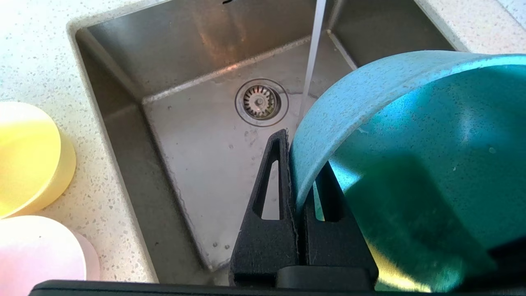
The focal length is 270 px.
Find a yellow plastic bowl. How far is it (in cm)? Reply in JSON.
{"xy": [37, 152], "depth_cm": 30.0}
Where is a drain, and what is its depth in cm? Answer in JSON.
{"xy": [261, 100], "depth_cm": 61.4}
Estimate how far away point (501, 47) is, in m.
0.402
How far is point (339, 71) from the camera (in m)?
0.631
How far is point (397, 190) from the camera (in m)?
0.172
